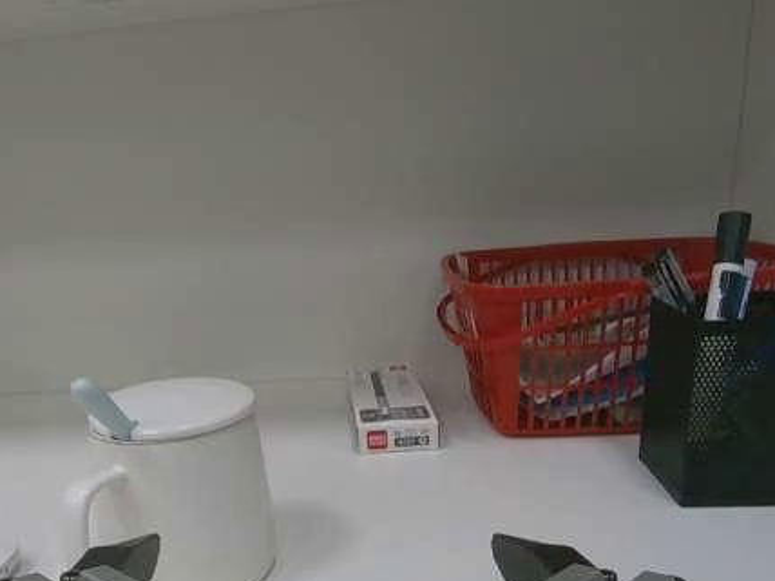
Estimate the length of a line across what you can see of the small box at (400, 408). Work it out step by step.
Real size: about 6.2 cm
Edges: (349, 412), (432, 406)
Apparent size = sqrt((432 - 349)^2 + (412 - 406)^2) = 83 px
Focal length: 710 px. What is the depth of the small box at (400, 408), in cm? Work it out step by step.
Distance = focal length * real size / apparent size = 710 * 6.2 / 83 = 53.0 cm
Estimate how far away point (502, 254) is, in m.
0.621
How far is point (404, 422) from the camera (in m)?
0.509
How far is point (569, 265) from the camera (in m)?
0.622
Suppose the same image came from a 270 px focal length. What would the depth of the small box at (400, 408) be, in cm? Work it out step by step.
Distance = focal length * real size / apparent size = 270 * 6.2 / 83 = 20.2 cm
